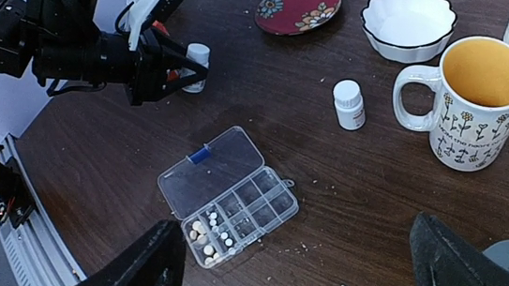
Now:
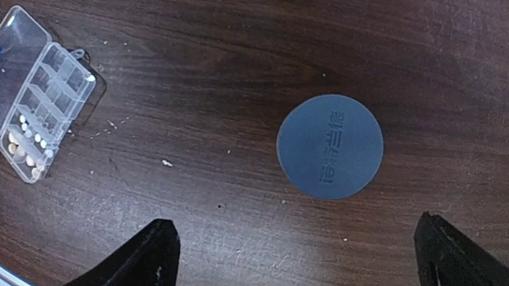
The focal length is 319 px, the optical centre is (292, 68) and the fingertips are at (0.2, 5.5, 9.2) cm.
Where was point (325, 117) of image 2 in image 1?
[507, 255]
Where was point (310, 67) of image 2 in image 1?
[481, 232]
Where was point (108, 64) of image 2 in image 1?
[313, 198]
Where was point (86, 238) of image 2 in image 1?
out of view
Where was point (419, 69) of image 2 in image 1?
out of view
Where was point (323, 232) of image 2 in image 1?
out of view
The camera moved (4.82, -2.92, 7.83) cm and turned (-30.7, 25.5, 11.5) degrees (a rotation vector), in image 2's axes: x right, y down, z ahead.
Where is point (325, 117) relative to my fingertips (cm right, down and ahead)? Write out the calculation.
Same point in image 1: (507, 255)
Lens distortion: too large to triangulate
Estimated depth ~ 15.0 cm
Right of the camera = (x - centre x) * depth / focal length = (325 - 292) * 15.0 / 319 = 1.6 cm
Down from the camera = (y - centre y) * depth / focal length = (117 - 68) * 15.0 / 319 = 2.3 cm
From the fingertips = (right, down, depth) - fingertips = (1.6, 2.3, 15.0) - (0.2, 5.5, 9.2) = (1.4, -3.2, 5.8) cm
Between the fingers? no
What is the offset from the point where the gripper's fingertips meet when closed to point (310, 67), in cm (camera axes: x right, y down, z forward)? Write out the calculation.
Same point in image 1: (481, 232)
Lens distortion: too large to triangulate
Estimated depth ~ 26.4 cm
Right of the camera = (x - centre x) * depth / focal length = (310 - 292) * 26.4 / 319 = 1.5 cm
Down from the camera = (y - centre y) * depth / focal length = (67 - 68) * 26.4 / 319 = -0.1 cm
From the fingertips = (right, down, depth) - fingertips = (1.5, -0.1, 26.4) - (0.2, 5.5, 9.2) = (1.3, -5.6, 17.2) cm
Between the fingers? no
